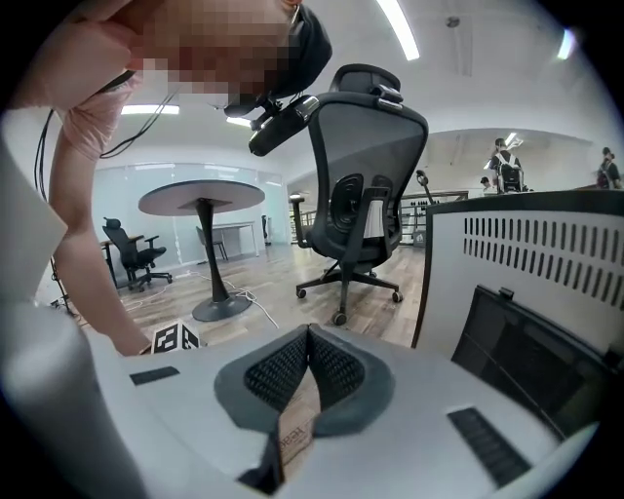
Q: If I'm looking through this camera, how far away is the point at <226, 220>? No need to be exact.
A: 11 ft from the camera.
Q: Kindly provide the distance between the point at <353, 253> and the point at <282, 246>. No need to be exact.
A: Just about 13 ft.
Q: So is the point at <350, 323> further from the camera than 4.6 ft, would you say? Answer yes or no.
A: no
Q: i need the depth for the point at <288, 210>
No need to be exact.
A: Depth: 15 ft.
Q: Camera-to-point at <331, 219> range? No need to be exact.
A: Roughly 2 ft from the viewpoint.
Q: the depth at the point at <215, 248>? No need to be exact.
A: 10 ft or so.
